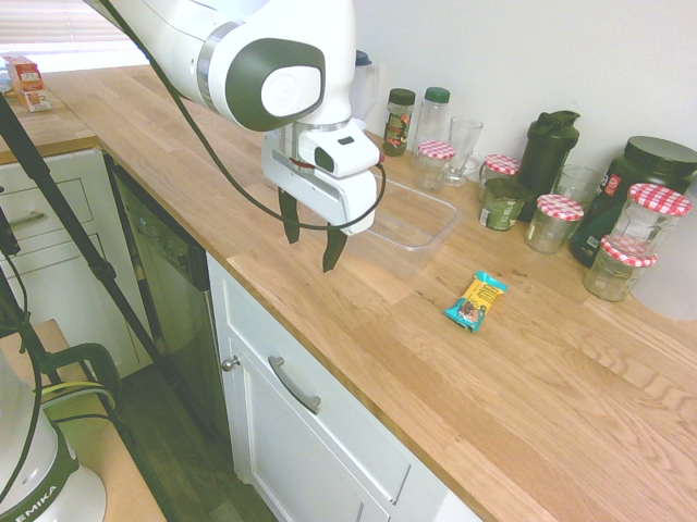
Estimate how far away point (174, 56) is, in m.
0.417
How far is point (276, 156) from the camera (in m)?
0.582
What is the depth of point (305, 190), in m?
0.556
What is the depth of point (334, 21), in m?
0.416
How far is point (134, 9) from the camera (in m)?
0.380
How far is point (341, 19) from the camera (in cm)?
41.9
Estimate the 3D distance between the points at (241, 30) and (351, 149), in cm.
16.3
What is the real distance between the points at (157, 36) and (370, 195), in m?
0.270
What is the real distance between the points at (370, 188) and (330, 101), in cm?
10.7
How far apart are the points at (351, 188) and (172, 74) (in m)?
0.217
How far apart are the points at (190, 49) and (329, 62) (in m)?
0.133
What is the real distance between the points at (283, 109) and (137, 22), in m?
0.152
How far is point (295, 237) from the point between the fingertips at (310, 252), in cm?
4.0
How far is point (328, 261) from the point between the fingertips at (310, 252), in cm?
5.7
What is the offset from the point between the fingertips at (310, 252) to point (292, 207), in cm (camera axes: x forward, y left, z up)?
-2.0, 2.5, 6.7
